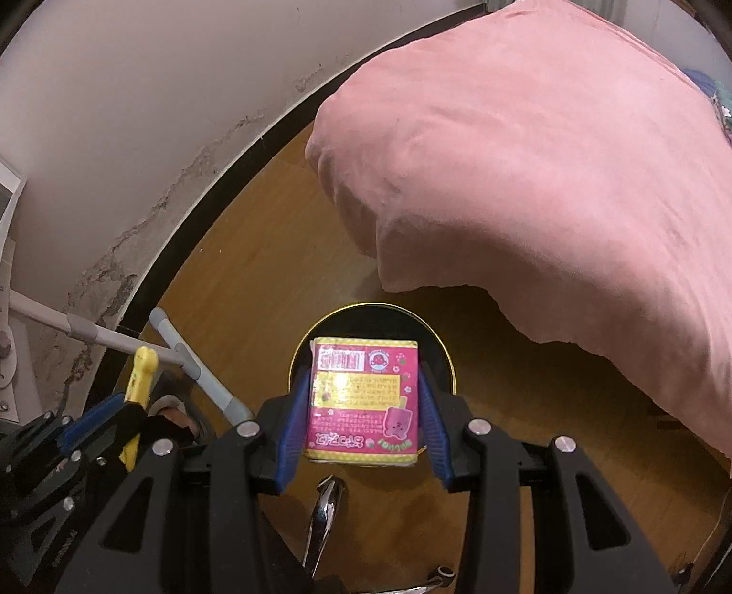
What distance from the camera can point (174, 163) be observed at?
64.4cm

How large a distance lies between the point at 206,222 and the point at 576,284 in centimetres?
98.6

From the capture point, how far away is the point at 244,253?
807 millimetres

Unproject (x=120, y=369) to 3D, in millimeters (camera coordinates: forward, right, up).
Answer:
(739, -867, -253)

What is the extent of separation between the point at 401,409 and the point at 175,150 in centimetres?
88.4

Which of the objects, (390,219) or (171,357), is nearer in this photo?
(390,219)

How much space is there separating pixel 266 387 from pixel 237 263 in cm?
37.5

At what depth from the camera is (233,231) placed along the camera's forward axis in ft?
2.771

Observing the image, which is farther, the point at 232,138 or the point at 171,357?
the point at 232,138

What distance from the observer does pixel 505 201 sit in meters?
0.257

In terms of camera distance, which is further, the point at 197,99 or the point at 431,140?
the point at 197,99

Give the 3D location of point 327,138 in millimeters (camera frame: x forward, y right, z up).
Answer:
(367, -53, 223)

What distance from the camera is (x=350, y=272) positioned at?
73.2 cm

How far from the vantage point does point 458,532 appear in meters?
0.483

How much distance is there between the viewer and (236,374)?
2.242 feet

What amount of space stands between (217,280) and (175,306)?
0.605 ft

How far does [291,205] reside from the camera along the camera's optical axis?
840 millimetres
